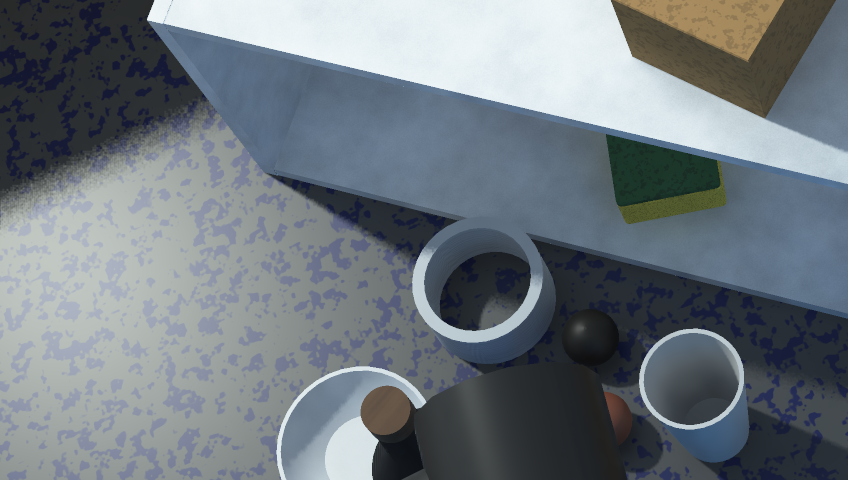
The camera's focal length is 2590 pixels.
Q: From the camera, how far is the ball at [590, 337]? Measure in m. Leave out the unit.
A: 1.78
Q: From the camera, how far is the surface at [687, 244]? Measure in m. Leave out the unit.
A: 1.81
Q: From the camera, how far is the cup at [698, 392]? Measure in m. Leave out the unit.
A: 1.76
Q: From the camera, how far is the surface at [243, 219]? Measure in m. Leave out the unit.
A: 1.91
